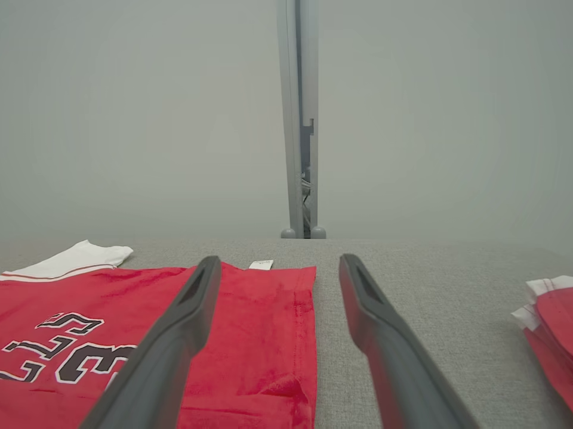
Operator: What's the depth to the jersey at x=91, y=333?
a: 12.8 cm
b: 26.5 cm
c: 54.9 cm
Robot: b: 26.5 cm
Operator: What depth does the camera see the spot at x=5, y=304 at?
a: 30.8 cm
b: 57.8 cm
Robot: a: 30.8 cm
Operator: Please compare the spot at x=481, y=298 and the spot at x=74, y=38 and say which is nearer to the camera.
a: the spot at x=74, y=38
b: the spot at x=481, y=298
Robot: b: the spot at x=481, y=298
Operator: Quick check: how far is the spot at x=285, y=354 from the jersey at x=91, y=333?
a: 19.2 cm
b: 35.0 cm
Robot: a: 19.2 cm
